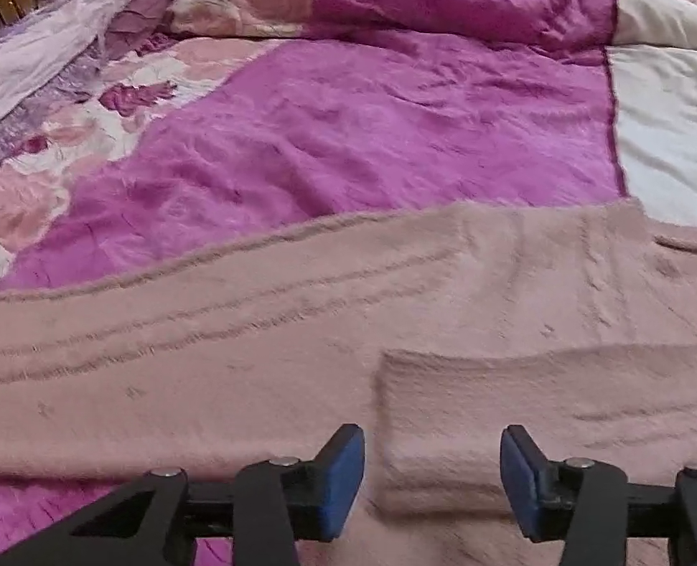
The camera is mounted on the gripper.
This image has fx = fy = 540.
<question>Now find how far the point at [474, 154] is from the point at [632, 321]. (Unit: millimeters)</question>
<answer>roughly 204 millimeters</answer>
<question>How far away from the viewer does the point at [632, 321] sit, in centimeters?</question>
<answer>roughly 25.9 centimeters</answer>
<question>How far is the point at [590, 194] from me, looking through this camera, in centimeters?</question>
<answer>roughly 36.6 centimeters</answer>
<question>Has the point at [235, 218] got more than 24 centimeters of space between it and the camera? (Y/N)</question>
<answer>Y</answer>
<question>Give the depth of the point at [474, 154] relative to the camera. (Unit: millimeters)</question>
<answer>roughly 412 millimeters</answer>
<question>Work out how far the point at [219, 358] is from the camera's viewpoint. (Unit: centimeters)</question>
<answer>roughly 24.2 centimeters</answer>
